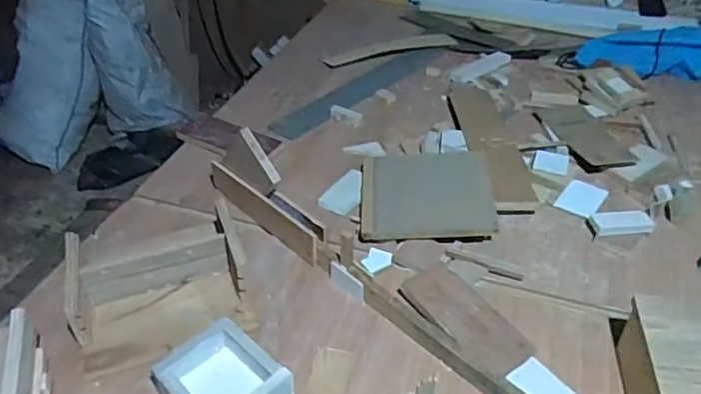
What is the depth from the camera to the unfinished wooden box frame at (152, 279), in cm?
91.6
